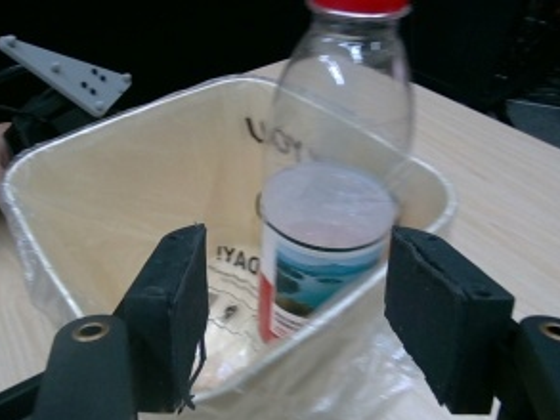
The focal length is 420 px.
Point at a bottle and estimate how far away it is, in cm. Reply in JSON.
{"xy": [339, 128], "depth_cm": 14.4}
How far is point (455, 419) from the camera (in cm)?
25.0
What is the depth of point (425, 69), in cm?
176.1
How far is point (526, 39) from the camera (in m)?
1.739
